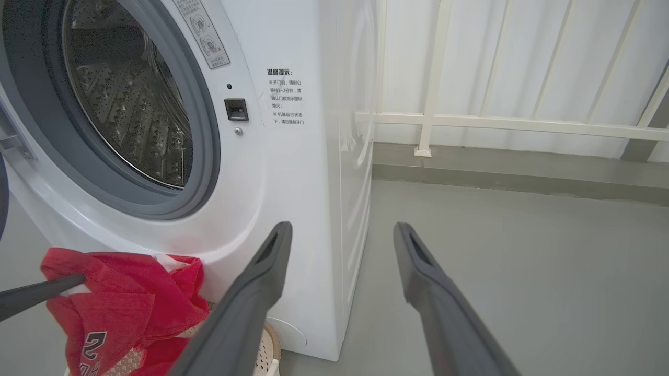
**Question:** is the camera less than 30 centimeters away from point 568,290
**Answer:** no

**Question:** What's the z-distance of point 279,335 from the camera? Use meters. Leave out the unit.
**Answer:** 0.476

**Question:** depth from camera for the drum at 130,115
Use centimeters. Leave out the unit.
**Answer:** 60.5

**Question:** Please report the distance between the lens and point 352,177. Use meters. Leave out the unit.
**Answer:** 0.408

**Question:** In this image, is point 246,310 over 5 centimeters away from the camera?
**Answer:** yes

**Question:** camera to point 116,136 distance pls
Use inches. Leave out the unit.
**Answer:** 22.3

